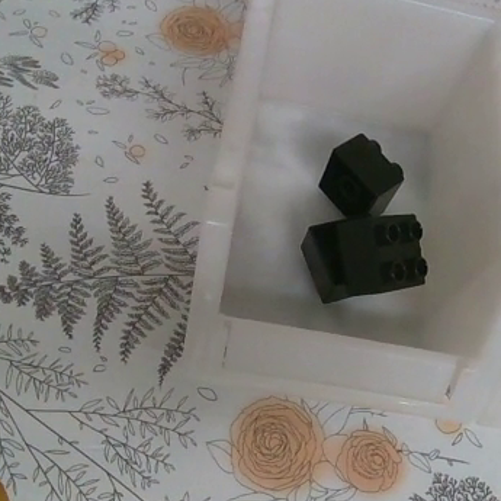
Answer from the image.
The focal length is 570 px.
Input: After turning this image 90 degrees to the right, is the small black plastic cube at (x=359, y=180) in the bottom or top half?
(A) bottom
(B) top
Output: A
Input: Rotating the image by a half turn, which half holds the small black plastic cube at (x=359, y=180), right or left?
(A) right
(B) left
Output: B
